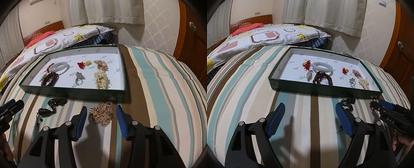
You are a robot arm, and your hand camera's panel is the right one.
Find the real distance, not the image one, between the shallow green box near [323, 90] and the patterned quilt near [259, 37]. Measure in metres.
About 0.662 m, straight-line.
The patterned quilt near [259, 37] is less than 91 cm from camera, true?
Yes.
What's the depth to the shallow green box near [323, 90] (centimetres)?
That's 17.3 cm.
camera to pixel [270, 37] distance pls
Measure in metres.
About 0.515 m.
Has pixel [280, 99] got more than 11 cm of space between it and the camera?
Yes.
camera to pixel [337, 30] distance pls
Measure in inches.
About 30.9 in.
